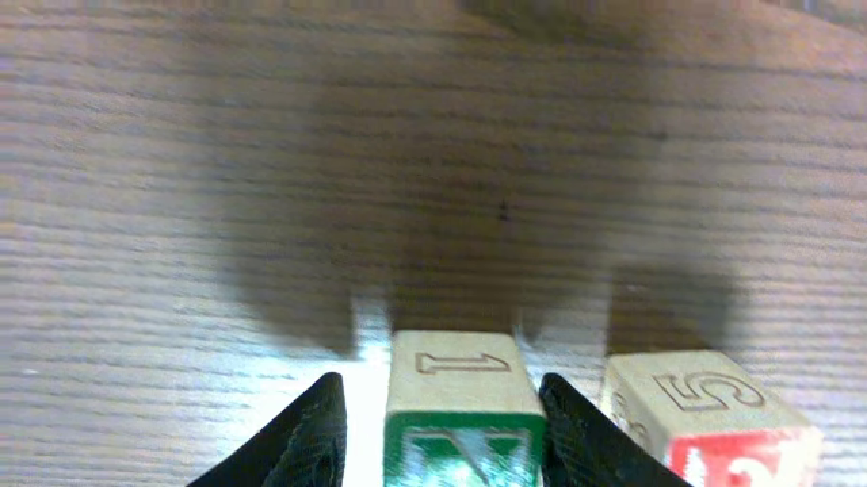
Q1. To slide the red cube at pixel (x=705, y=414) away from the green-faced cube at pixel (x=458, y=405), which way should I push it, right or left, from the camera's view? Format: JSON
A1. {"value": "right"}

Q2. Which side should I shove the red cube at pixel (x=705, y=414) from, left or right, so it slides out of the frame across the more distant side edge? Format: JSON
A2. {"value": "right"}

